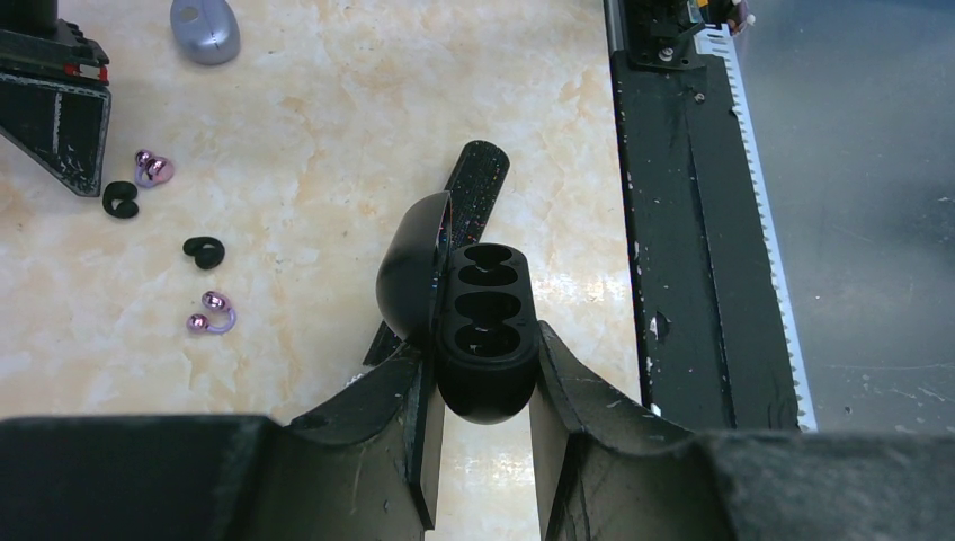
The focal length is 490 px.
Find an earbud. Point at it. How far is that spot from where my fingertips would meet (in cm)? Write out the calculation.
Where the fingertips would meet: at (485, 334), depth ~ 14.9 cm
Earbud: at (121, 192), depth ~ 33.8 cm
Ahead = object depth - fingertip depth = 33.8 - 14.9 = 18.9 cm
Right of the fingertips ~ -25.6 cm
Down from the fingertips ~ -7.4 cm
Total distance = sqrt(ahead**2 + right**2 + down**2) = sqrt(18.9**2 + (-25.6)**2 + (-7.4)**2) = 32.7 cm
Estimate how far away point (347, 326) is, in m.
0.34
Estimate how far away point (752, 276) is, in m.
0.39
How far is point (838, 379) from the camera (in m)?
0.37
